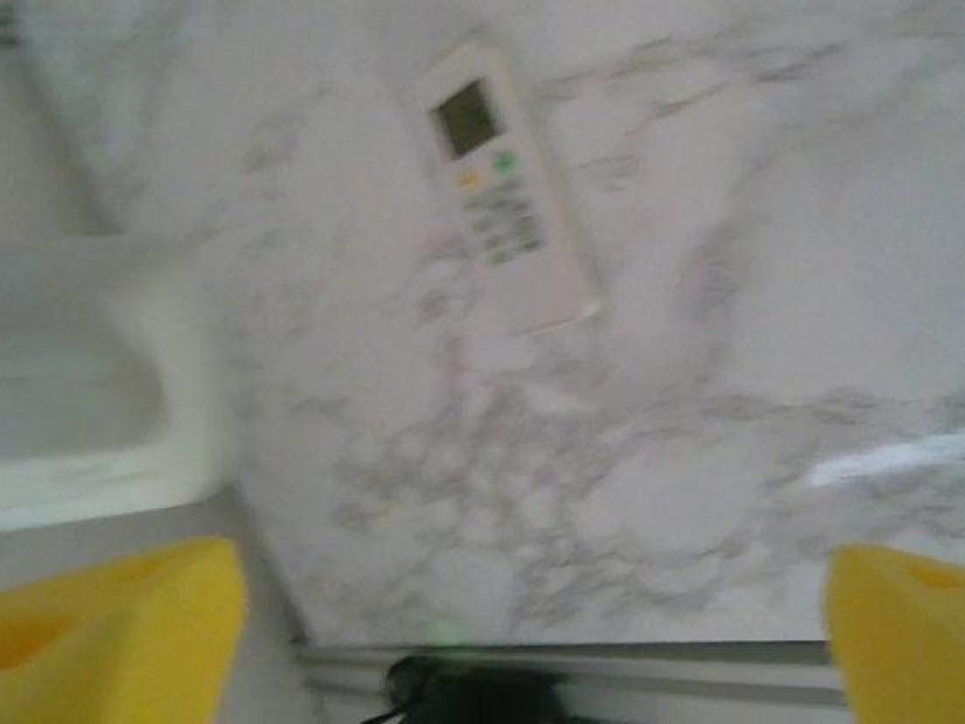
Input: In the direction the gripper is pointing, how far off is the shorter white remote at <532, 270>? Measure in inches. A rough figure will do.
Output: 9 in.
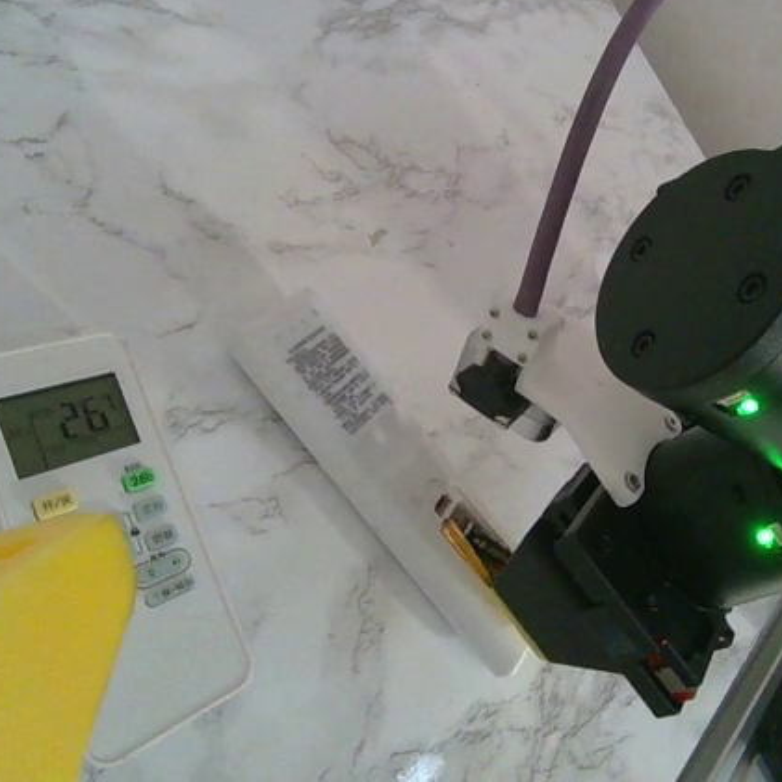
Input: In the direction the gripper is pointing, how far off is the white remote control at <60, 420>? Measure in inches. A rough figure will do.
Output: 5 in.
